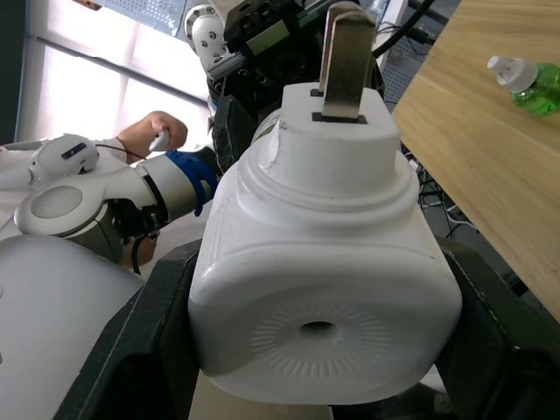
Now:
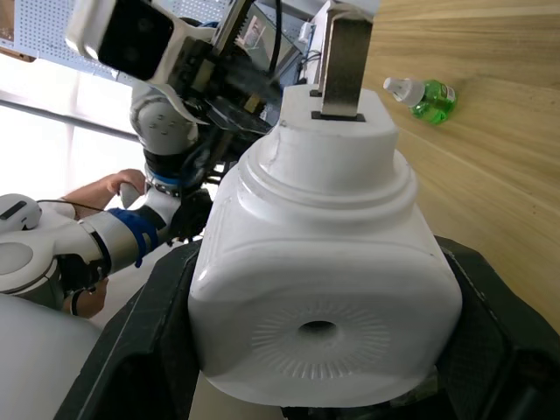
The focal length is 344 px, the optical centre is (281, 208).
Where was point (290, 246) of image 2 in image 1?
moved
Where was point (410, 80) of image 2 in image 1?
[522, 61]
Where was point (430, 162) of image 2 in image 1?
[525, 158]
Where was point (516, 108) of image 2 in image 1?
out of view
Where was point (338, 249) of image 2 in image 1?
moved
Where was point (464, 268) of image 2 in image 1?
on the gripper
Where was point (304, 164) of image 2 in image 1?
moved
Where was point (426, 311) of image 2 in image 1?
on the gripper
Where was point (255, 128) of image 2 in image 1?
hidden
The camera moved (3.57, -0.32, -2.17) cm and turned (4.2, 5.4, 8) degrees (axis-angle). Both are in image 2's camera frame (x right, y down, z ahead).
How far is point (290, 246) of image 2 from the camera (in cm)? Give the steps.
Match in image 1: it moved, so can't triangulate
Estimated depth ~ 6.2 cm
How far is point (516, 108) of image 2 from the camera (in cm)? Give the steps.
Match in image 1: out of view, so can't triangulate
Estimated depth ~ 31.3 cm
